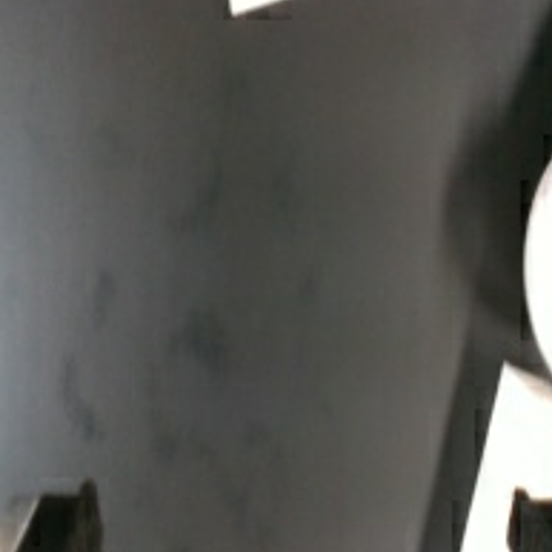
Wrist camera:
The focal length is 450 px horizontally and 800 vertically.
**What is the distance between the camera and the spot at pixel (x=313, y=419)? Answer in a sentence.**
The camera is separated from the spot at pixel (x=313, y=419) by 19.6 centimeters.

**Find the distance between the spot at pixel (x=161, y=107) and the camera. Answer in a sentence.**
The camera sees the spot at pixel (x=161, y=107) at a depth of 17.6 centimeters.

**What's the depth to the spot at pixel (x=484, y=550)? Answer in a sentence.**
Along the camera's viewing axis, the spot at pixel (x=484, y=550) is 18.8 centimeters out.

**What depth would a depth sensor at the camera report for the spot at pixel (x=467, y=178)? Answer in a sentence.**
The camera is separated from the spot at pixel (x=467, y=178) by 18.4 centimeters.

